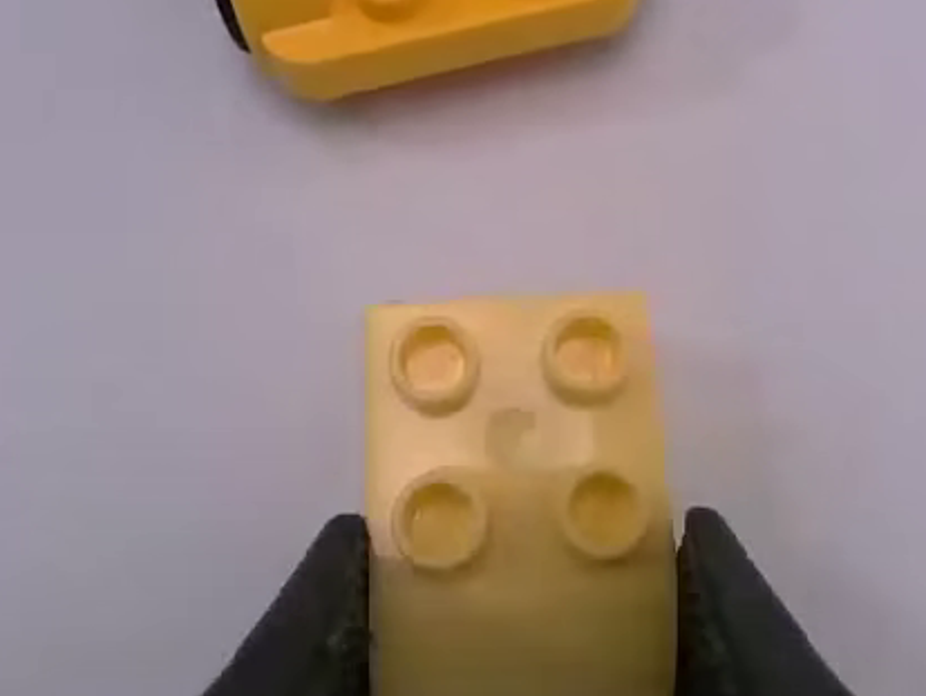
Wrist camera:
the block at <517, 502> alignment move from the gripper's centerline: Left 0 cm, up 1 cm.
